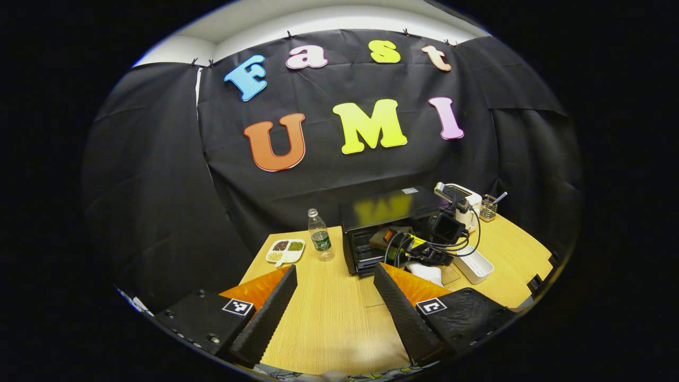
* **distance from camera to pixel column 341, row 163:** 73.5 centimetres
* **pixel column 366, row 140 depth from viewpoint:** 71.4 centimetres
* **further back: pixel column 306, row 279 or pixel column 309, row 237:** pixel column 309, row 237
* **closest to lens, pixel column 351, row 253 or pixel column 429, row 90:** pixel column 351, row 253
* **est. distance pixel column 366, row 140 to pixel column 351, row 253:** 55.0 centimetres
